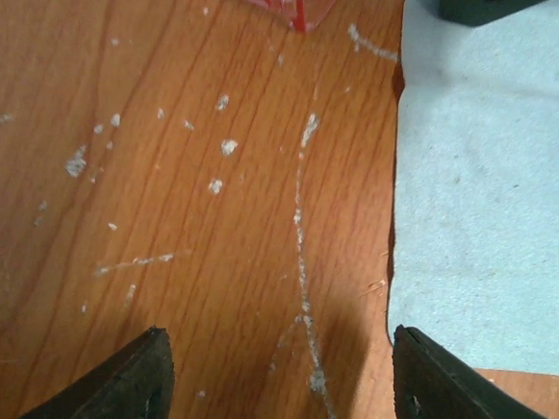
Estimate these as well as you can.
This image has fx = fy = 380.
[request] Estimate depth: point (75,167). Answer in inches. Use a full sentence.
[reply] Point (75,167) lies at roughly 4.2in from the camera.
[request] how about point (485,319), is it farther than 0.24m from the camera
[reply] no
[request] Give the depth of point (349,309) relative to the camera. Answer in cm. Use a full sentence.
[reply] From the viewpoint of this photo, point (349,309) is 10.9cm away.
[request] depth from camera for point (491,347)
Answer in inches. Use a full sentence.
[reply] The depth of point (491,347) is 4.4in.
